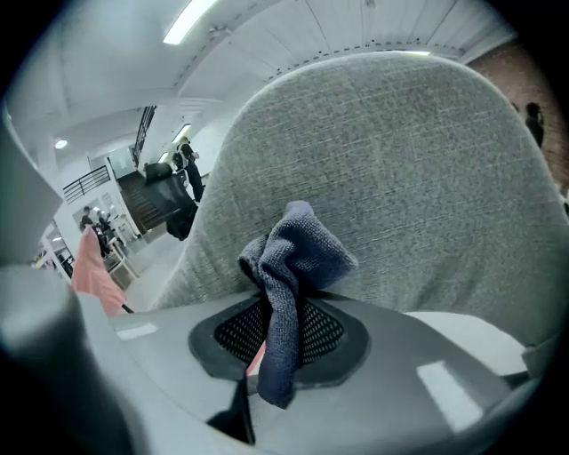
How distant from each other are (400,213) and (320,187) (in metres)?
0.066

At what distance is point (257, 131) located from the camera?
89 mm

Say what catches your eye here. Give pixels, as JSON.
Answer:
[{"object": "dark blue cloth", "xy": [299, 254]}]

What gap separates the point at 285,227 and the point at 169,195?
64.26 inches

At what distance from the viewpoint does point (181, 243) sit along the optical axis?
6.105ft

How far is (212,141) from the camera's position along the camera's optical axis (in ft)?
10.648

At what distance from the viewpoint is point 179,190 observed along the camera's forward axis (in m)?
1.275

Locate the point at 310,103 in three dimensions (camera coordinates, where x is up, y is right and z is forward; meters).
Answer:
(0.089, 0.021, 0.079)

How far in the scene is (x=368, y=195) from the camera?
88 mm

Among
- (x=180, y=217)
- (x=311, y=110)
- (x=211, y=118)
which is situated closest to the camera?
(x=311, y=110)

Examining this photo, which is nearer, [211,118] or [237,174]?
[237,174]

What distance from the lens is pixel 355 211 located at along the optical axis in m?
0.094

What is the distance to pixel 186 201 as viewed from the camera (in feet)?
4.314

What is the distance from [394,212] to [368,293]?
0.254ft

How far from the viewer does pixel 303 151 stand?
0.090 m

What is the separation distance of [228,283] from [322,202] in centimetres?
10.0

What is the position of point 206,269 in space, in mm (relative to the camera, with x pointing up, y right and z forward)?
(-38, -60, 97)

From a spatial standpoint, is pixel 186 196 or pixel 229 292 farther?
pixel 186 196
